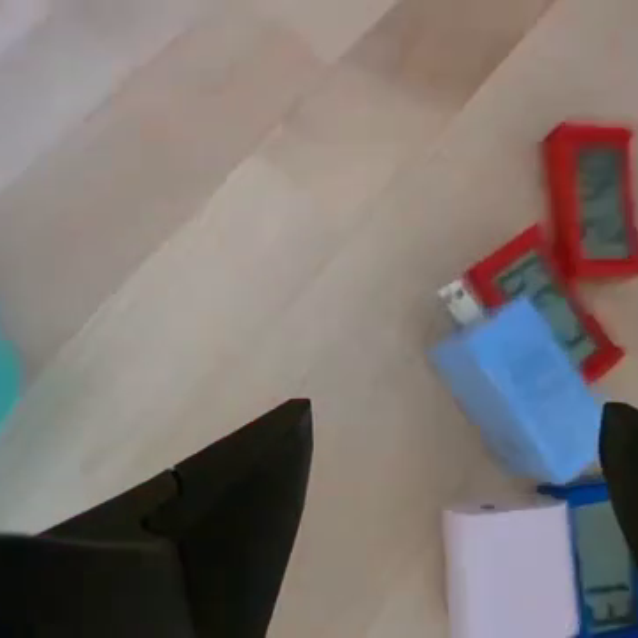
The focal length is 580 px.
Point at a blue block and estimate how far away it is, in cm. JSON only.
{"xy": [521, 381], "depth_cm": 17.6}
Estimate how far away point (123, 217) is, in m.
0.193
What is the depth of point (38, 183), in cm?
18.8
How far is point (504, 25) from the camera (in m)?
0.235
